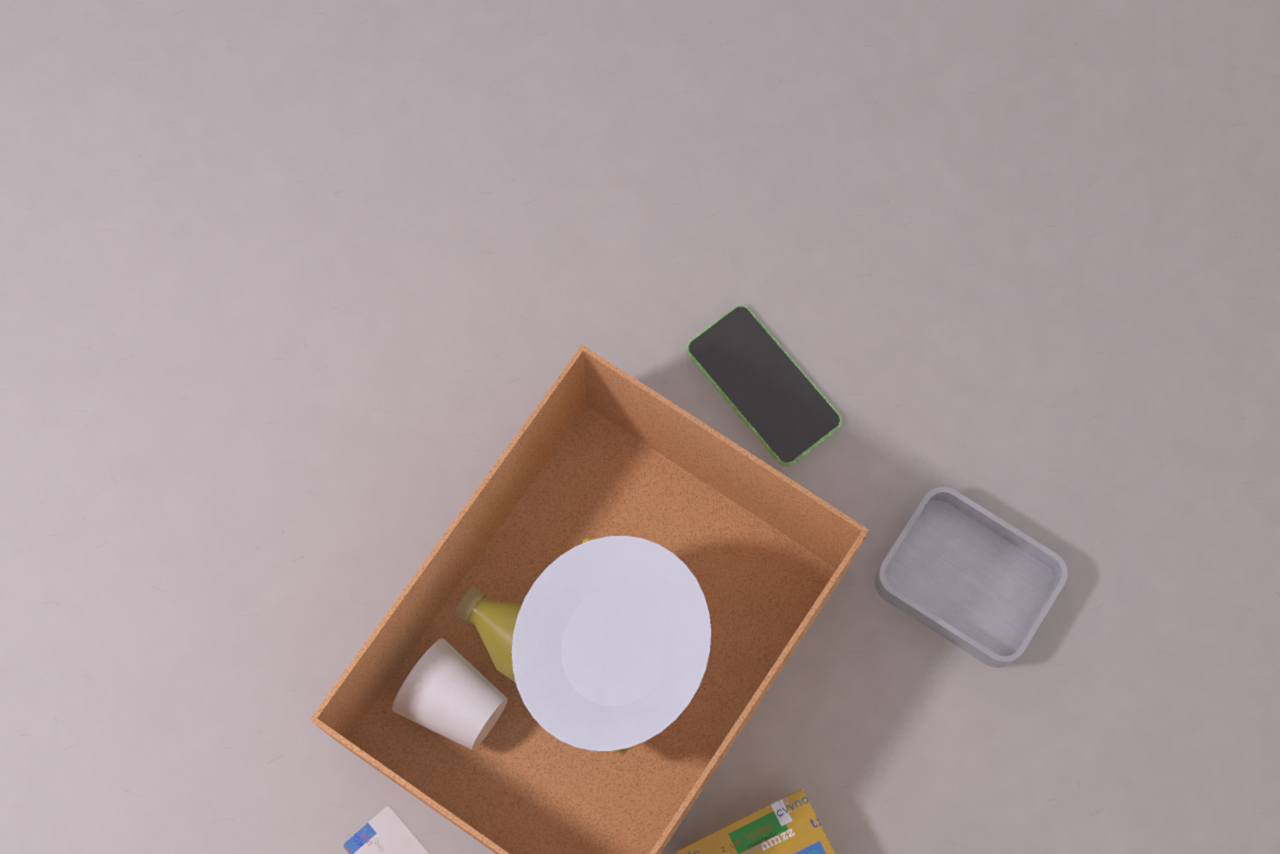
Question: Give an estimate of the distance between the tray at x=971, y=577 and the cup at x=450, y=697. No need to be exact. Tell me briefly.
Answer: The real-world distance between the tray at x=971, y=577 and the cup at x=450, y=697 is approximately 0.5 m.

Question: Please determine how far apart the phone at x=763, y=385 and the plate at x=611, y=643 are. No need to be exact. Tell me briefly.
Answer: Between the phone at x=763, y=385 and the plate at x=611, y=643, the distance is 0.3 m.

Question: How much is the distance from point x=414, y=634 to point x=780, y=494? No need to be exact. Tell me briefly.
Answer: The direct distance between point x=414, y=634 and point x=780, y=494 works out to 0.4 m.

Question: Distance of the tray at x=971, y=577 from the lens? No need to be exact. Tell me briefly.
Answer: The tray at x=971, y=577 lies at roughly 1.8 m from the camera.

